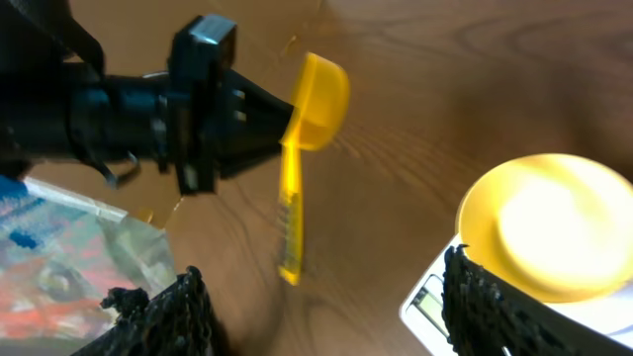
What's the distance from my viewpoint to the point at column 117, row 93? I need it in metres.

Maybe 0.186 m.

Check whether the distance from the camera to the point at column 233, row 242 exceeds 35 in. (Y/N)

N.

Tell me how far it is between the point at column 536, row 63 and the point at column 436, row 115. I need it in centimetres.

The distance is about 12.8 cm.

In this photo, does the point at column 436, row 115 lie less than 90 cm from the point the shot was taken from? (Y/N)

Y.

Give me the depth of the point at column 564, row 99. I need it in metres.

The depth is 0.348 m.

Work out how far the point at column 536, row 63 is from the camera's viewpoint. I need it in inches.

Its depth is about 15.3 in.

